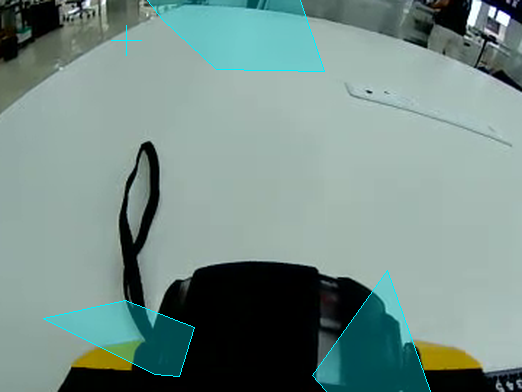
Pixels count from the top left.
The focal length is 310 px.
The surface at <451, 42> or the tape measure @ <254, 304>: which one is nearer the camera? tape measure @ <254, 304>
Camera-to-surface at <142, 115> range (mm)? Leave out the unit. 285
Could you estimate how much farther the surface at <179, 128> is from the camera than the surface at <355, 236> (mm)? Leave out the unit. 73
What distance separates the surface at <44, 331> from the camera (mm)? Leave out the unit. 125
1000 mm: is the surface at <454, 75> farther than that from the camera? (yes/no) No
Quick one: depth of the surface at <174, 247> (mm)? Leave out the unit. 178
